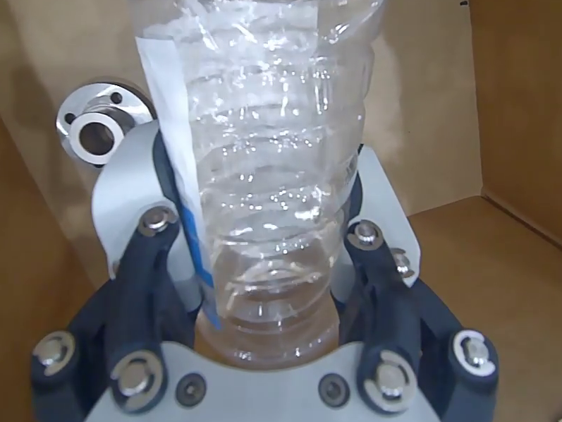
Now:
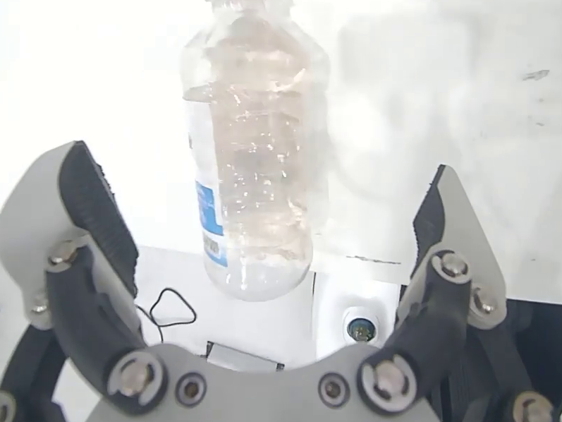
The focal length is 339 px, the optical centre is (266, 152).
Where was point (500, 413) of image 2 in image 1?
on the gripper
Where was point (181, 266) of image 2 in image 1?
hidden
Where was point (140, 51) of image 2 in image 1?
out of view
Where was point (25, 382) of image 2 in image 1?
on the gripper
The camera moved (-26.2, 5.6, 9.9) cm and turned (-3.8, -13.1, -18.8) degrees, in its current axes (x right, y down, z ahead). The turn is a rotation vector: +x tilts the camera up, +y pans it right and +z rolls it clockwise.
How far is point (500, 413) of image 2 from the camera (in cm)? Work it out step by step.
Same point in image 1: it moves with the camera, so can't triangulate
Depth ≈ 6.5 cm
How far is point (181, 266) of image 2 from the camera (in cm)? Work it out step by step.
Same point in image 1: hidden, so can't triangulate
Depth ≈ 113.2 cm
